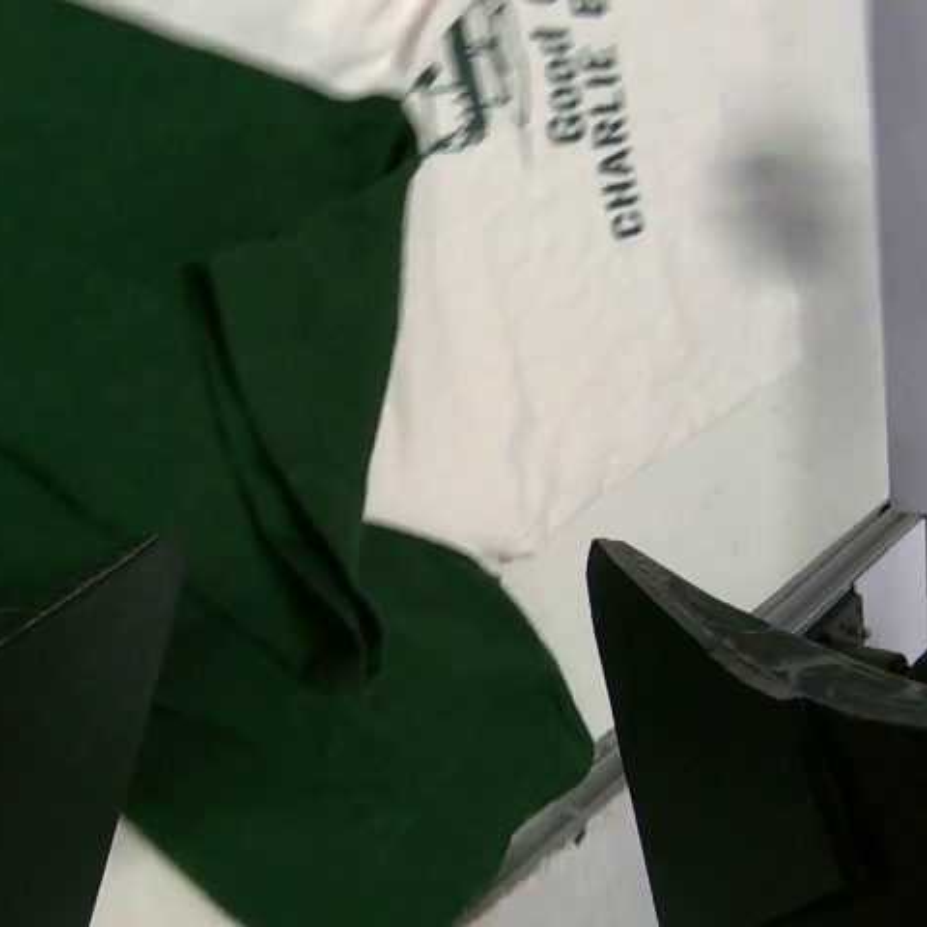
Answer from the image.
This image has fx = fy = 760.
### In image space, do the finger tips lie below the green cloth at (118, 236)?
Yes

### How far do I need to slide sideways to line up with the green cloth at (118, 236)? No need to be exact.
Left: 9 centimetres

